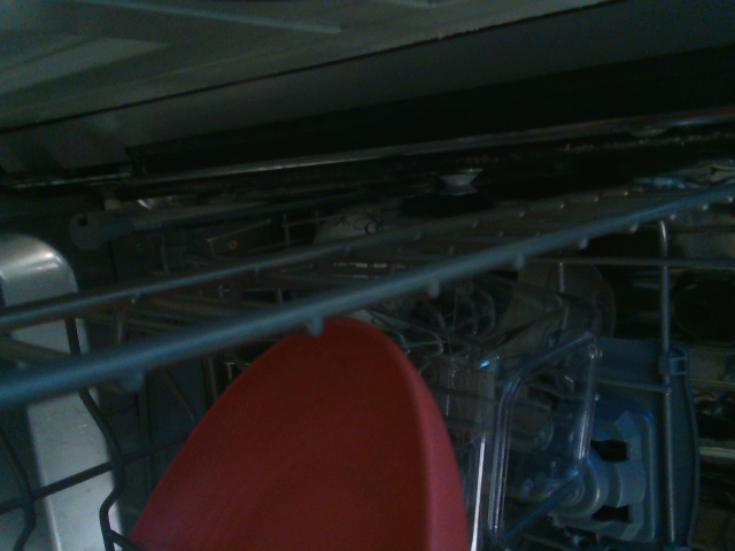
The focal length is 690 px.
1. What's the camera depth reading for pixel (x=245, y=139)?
approx. 539 mm
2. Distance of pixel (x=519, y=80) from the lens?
approx. 371 mm
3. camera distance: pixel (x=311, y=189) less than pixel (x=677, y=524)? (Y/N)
N
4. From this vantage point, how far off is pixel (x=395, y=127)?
approx. 442 mm
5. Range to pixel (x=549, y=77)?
approx. 358 mm
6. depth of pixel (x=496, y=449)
approx. 291 mm
